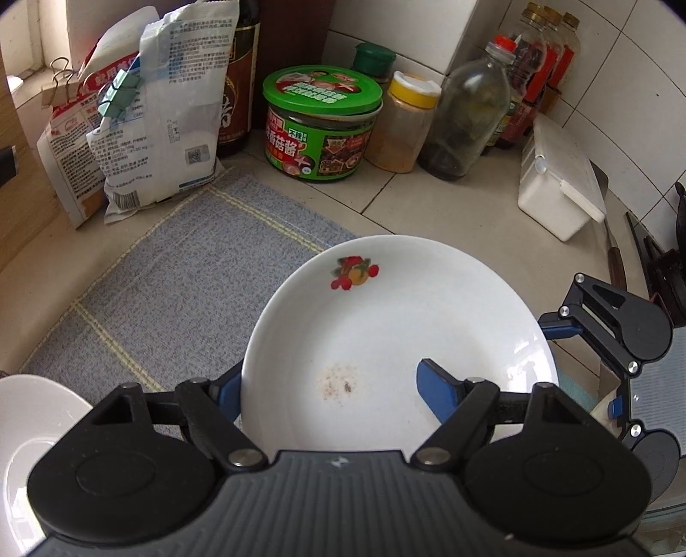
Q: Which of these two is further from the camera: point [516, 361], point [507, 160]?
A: point [507, 160]
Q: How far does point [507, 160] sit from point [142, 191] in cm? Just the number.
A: 47.7
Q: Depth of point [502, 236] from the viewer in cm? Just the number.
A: 30.6
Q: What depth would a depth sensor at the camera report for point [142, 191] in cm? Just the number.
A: 20.7
